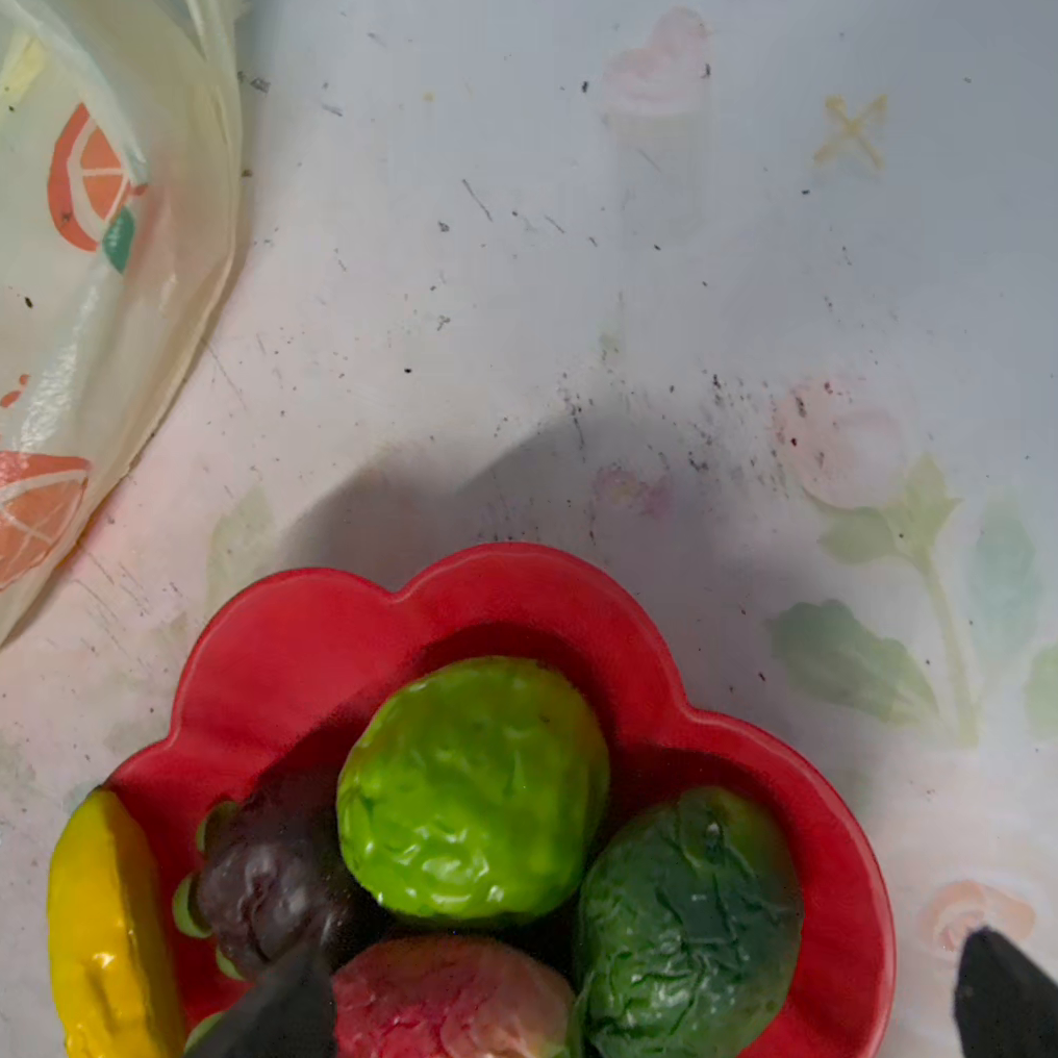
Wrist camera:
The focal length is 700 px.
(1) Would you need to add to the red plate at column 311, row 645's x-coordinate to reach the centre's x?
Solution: Yes
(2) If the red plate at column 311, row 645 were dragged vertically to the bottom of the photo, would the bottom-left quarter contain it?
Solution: Yes
